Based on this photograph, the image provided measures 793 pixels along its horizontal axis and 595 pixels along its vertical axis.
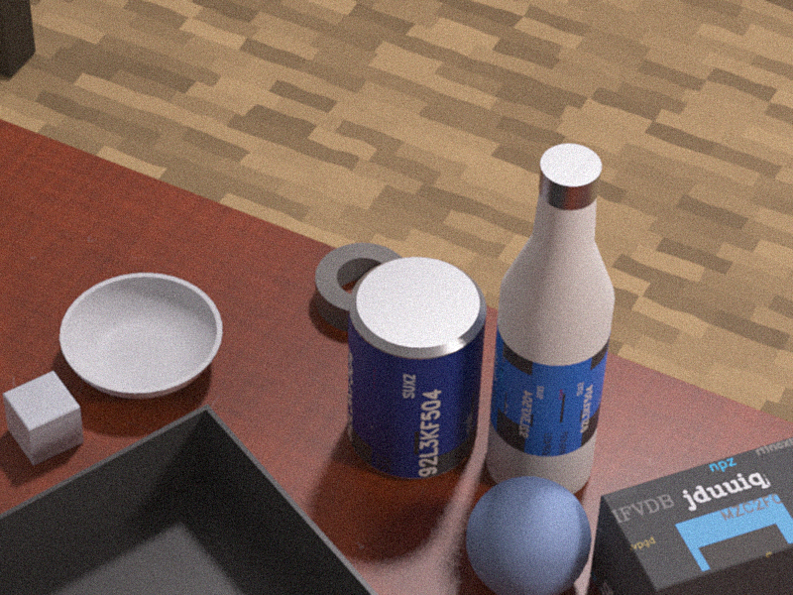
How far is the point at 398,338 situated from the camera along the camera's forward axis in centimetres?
123.7

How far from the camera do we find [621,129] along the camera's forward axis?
2.513 metres

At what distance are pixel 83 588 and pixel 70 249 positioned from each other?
257mm

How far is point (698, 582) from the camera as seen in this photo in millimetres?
1189

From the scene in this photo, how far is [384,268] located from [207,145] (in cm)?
123.3

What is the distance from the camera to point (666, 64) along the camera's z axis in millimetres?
2586

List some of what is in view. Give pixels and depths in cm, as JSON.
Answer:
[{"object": "ball", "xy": [528, 537], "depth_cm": 121.1}, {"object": "cube", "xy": [43, 417], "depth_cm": 129.6}]

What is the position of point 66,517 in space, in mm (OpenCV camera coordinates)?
(-175, 117, 1243)

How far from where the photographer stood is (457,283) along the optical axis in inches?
49.81

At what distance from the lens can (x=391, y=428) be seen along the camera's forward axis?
127.9cm

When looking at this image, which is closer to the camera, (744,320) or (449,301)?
(449,301)

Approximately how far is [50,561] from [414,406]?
21.3 cm

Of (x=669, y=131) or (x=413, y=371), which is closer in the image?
(x=413, y=371)

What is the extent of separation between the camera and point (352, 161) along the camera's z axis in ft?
8.102

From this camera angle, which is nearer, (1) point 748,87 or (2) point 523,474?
(2) point 523,474

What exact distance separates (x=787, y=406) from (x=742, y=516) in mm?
1058

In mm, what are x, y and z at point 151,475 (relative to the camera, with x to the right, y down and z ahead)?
(-133, 96, 1268)

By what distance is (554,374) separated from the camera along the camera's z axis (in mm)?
1225
